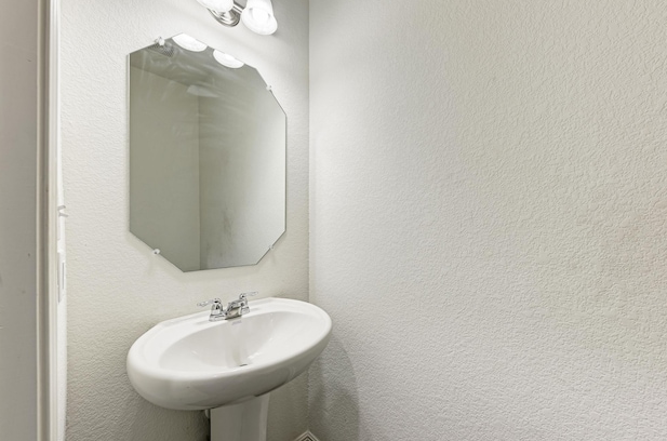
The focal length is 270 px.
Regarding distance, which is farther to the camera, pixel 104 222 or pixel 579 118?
pixel 104 222

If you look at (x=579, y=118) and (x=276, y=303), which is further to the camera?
(x=276, y=303)

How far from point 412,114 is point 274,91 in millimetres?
623

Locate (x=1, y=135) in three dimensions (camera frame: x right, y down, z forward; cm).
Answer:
(-28, -7, 23)

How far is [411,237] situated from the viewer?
0.89 meters

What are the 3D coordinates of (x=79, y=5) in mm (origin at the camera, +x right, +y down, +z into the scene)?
(-695, -588, 755)

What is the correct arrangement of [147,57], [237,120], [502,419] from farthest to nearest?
[237,120], [147,57], [502,419]

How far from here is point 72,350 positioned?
73cm

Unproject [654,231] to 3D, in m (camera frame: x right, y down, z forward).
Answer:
(0.63, 0.02, 0.52)

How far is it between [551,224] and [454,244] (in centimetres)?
23

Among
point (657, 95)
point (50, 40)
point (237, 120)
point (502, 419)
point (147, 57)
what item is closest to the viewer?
point (50, 40)

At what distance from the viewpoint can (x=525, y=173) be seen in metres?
0.67

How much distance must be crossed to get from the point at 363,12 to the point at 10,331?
1260 mm

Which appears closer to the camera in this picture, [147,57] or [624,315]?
[624,315]

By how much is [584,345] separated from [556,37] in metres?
0.71

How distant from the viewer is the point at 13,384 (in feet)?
0.77

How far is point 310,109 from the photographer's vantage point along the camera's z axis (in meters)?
1.26

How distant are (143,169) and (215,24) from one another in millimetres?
602

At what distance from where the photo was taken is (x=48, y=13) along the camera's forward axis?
0.26 m

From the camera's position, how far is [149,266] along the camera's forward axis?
0.86 meters

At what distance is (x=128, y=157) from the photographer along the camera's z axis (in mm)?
835

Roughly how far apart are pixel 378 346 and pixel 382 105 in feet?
2.85

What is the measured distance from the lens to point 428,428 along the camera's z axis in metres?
0.84
